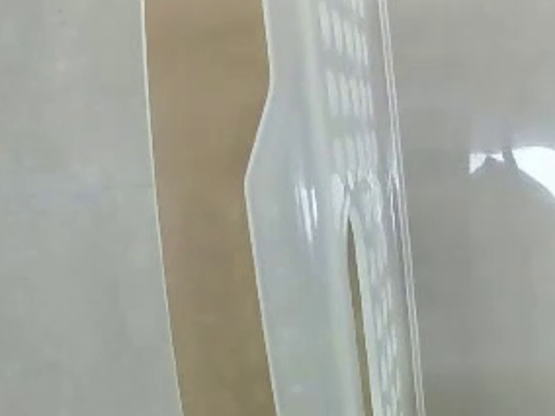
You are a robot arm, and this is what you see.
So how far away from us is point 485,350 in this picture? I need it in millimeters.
179 millimetres
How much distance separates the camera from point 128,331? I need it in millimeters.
1126 millimetres
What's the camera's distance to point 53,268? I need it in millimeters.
1139 millimetres
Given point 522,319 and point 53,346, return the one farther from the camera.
point 53,346
